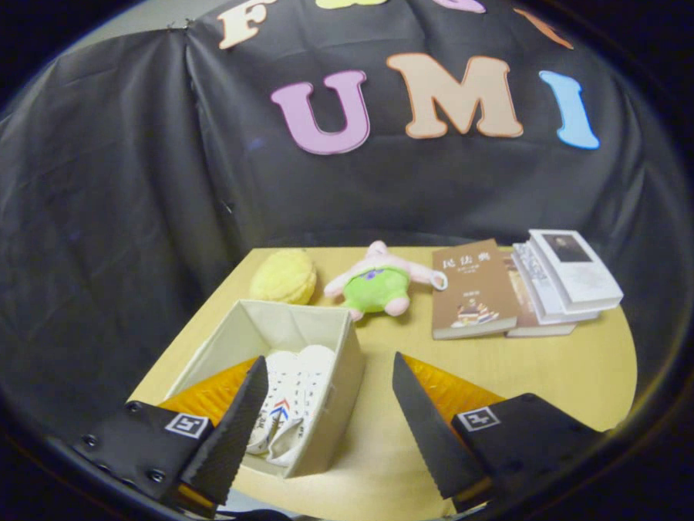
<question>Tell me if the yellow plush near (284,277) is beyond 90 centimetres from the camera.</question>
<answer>no</answer>
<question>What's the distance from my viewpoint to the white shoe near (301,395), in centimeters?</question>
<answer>about 37.2 centimetres</answer>
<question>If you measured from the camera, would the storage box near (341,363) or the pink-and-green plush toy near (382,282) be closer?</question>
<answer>the storage box</answer>
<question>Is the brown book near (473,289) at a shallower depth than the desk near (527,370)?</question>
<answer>no</answer>
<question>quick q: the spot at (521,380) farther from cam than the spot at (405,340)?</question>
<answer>no</answer>
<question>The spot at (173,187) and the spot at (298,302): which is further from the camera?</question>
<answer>the spot at (173,187)</answer>
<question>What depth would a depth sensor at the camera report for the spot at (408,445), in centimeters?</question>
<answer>about 27.7 centimetres</answer>
